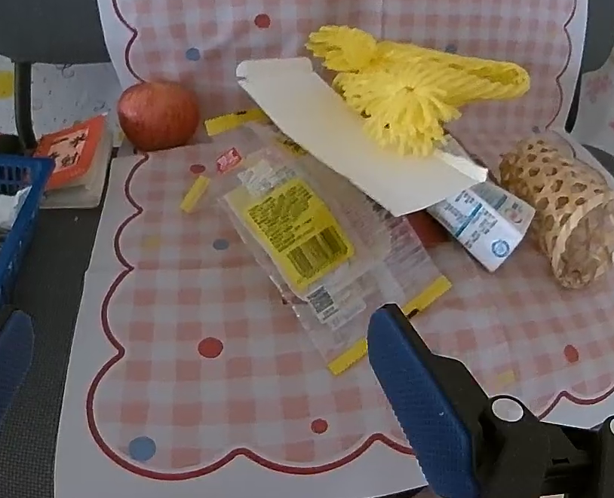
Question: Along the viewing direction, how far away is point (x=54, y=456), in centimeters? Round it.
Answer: around 21 cm

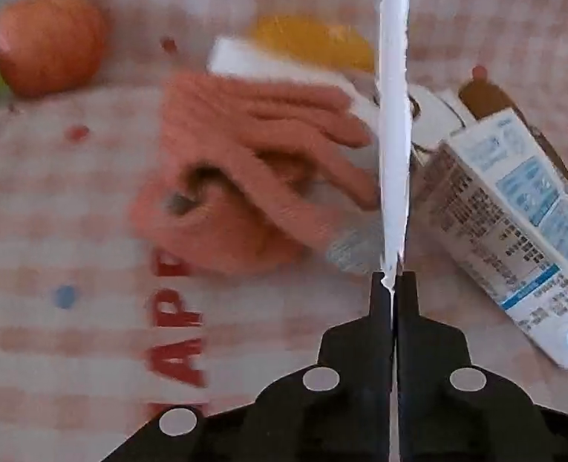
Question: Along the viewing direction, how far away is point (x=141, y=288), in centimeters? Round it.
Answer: around 18 cm

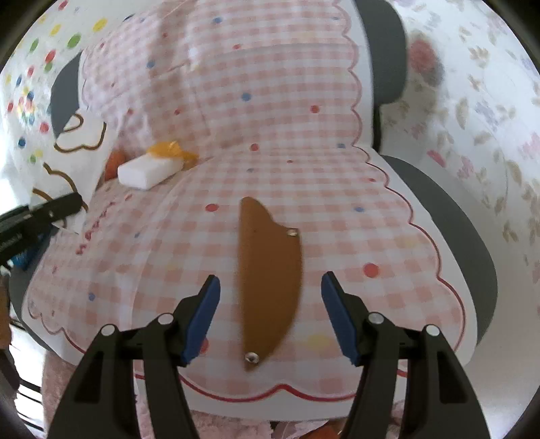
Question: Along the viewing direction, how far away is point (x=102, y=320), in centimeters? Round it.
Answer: around 13 cm

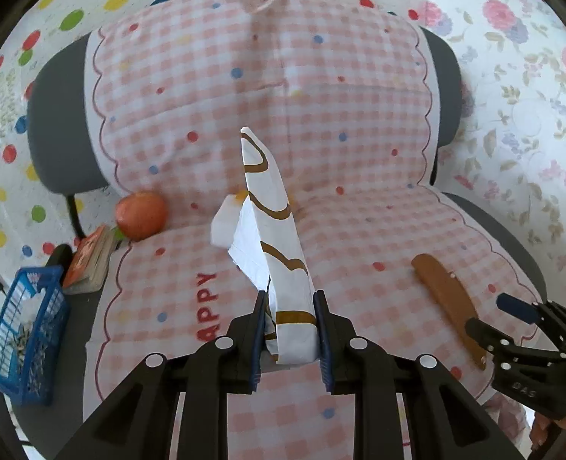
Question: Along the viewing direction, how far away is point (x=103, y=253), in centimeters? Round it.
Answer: around 25 cm

